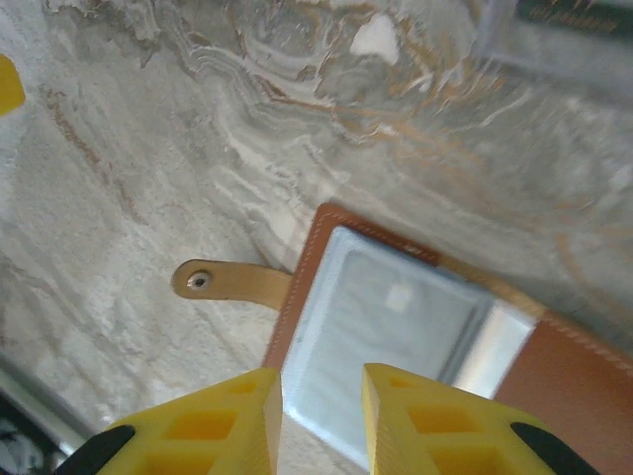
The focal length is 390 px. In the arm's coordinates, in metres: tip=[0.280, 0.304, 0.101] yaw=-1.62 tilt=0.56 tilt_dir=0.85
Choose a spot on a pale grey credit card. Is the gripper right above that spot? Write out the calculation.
Pale grey credit card: at (391, 322)
Going straight down, the gripper lands at: (399, 306)
Offset right in the image ≈ -0.004 m
Offset up in the image ≈ -0.007 m
Image right, in the arm's axes = (cos(yaw), sin(yaw)) = (cos(-1.62), sin(-1.62)) = (-0.049, -0.999)
Image up, in the arm's axes = (-sin(yaw), cos(yaw)) = (0.999, -0.049)
Move = offset right * image right + offset up * image up = -0.004 * (-0.049, -0.999) + (-0.007) * (0.999, -0.049) = (-0.007, 0.004) m
Goal = tip + move = (0.280, 0.304) + (-0.007, 0.004) = (0.273, 0.308) m
Distance to move = sqrt((-0.007)^2 + 0.004^2) = 0.008 m
Lined up (within 0.02 m)? 0.008 < 0.02, so yes
